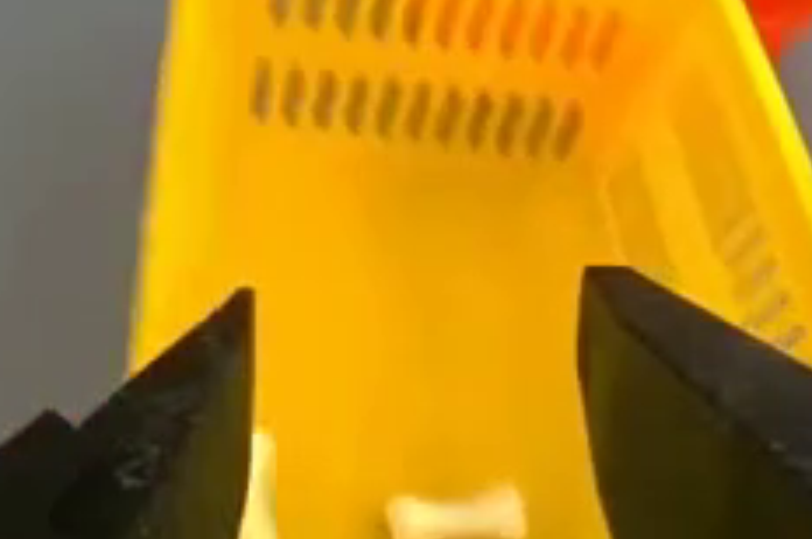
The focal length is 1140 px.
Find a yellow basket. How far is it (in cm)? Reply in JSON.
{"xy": [474, 113], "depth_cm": 25.3}
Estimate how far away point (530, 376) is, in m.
0.22
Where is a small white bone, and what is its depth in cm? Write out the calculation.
Location: (481, 516)
Edge pixels: (390, 522), (523, 513)
Span in the image = √((523 - 390)² + (522 - 513)²) = 133 px
Physical span ≈ 2.4 cm
Depth = focal length · physical span / span in the image = 1140 · 2.4 / 133 = 20.6 cm
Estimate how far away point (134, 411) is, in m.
0.07
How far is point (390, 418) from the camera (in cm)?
21.0
